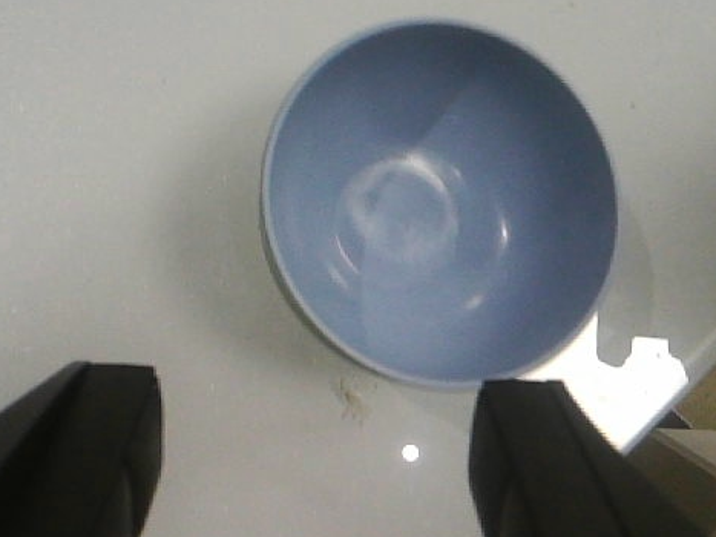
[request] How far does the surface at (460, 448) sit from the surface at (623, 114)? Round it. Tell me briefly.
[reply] Estimated: 17 cm.
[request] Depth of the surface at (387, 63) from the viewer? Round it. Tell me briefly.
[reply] 30 cm.
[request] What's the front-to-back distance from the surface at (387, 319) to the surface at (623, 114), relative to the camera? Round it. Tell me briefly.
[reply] Depth difference is 5 cm.
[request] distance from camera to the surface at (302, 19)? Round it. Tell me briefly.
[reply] Looks like 34 cm.
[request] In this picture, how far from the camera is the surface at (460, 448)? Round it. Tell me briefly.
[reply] Depth: 32 cm.
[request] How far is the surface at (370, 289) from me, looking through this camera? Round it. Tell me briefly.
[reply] The depth is 32 cm.
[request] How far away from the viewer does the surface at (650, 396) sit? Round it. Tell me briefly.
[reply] I'd estimate 34 cm.
